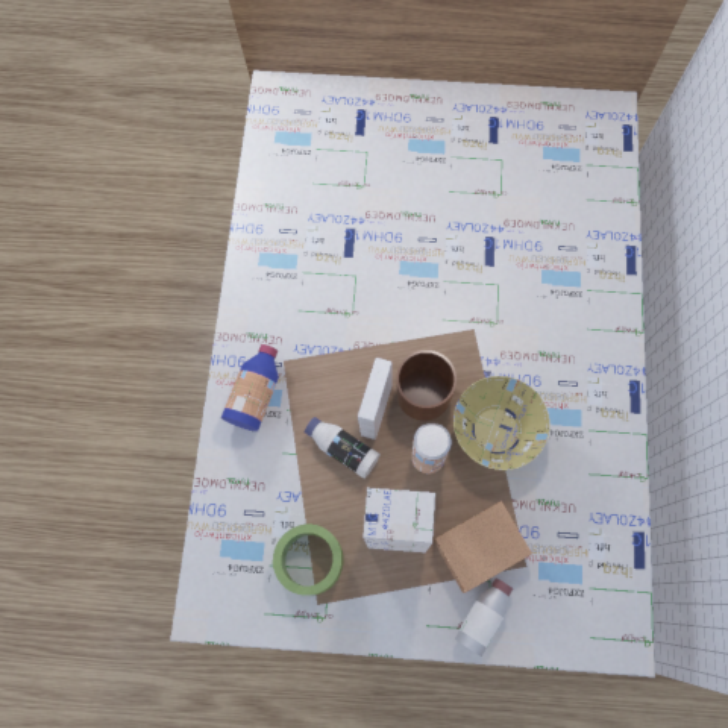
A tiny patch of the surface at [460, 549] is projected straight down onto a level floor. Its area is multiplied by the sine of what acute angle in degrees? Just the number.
90
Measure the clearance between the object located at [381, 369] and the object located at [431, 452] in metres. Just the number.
0.062
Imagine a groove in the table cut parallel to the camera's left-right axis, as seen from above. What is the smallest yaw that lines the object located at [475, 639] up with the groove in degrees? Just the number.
57
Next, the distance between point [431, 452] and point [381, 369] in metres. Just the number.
0.142
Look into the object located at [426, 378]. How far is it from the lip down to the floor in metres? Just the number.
0.087
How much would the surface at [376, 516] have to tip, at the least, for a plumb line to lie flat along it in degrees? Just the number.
90
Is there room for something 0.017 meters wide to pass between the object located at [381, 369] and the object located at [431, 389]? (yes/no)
No.
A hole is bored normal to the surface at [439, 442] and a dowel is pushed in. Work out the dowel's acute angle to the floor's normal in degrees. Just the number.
1
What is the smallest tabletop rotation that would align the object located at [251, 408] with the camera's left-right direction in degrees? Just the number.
71
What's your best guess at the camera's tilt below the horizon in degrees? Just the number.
73
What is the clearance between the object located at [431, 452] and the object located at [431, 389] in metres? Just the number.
0.032
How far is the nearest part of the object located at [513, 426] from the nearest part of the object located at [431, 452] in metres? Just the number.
0.017
